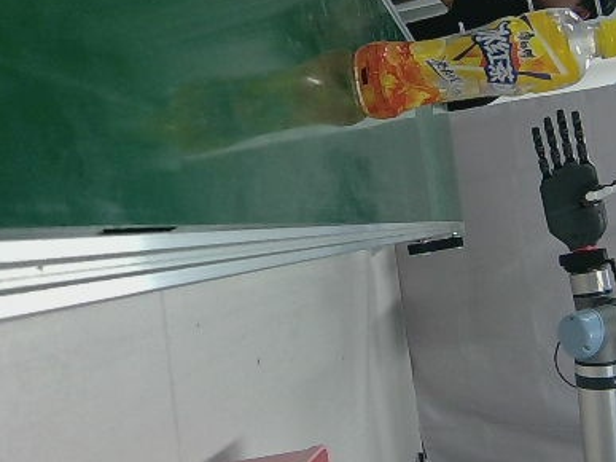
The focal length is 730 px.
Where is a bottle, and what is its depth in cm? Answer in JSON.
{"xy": [534, 53], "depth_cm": 60.5}
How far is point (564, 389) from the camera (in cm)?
172.1
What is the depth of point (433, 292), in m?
1.788
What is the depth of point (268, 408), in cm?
86.3
